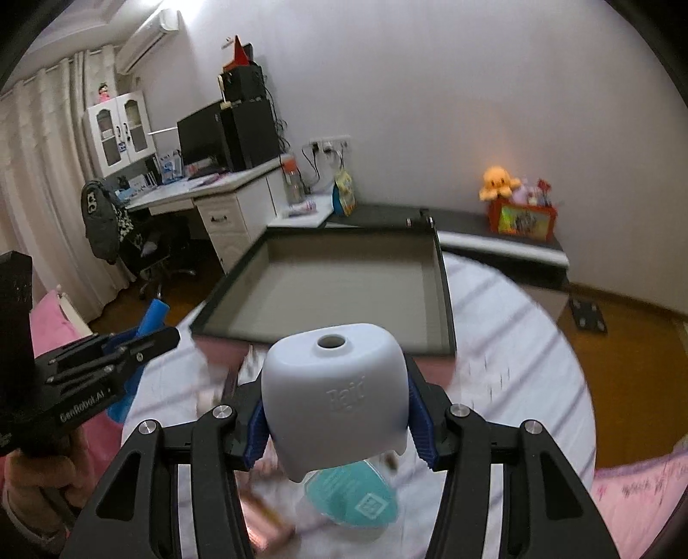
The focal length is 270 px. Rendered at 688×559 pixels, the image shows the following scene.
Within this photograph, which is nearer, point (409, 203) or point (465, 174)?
point (465, 174)

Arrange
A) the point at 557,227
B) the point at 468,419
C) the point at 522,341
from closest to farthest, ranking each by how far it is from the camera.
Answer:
the point at 468,419 → the point at 522,341 → the point at 557,227

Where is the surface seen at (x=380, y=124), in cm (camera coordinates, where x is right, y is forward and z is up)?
(20.7, 111.4, 84.5)

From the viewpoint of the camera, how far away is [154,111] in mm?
1437

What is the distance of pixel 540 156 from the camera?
0.867 meters

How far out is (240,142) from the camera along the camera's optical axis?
1.076 m

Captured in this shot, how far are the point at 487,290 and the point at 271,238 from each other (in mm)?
348

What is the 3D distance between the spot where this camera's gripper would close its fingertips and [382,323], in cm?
18.4

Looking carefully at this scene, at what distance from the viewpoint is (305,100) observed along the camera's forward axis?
1.142m

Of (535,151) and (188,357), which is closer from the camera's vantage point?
(188,357)

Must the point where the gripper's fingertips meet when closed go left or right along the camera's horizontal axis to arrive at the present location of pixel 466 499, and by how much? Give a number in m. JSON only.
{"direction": "right", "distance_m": 0.027}

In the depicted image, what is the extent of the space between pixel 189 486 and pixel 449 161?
1.428 metres

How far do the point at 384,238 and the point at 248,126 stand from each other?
1139 millimetres

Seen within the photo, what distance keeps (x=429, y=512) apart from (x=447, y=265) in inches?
13.03

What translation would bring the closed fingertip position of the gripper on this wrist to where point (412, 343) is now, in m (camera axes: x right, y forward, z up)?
(0.079, 0.148, -0.016)

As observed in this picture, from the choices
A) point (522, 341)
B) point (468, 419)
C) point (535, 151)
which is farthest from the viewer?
point (535, 151)

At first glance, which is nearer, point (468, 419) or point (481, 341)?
point (468, 419)

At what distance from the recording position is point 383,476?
17.7 centimetres

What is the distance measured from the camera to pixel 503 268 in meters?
0.975

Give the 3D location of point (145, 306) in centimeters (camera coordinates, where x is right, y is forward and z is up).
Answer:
(-149.5, 165.4, -9.1)

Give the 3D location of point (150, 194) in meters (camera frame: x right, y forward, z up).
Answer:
(-1.457, 1.564, 0.776)

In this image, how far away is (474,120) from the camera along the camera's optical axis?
91.9 cm

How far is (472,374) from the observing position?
236 mm

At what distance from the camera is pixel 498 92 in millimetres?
775

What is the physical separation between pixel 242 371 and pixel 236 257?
121.4cm

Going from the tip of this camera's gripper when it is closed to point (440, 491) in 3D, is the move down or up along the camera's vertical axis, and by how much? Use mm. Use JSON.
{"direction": "down", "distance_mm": 119}

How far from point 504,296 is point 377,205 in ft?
3.843
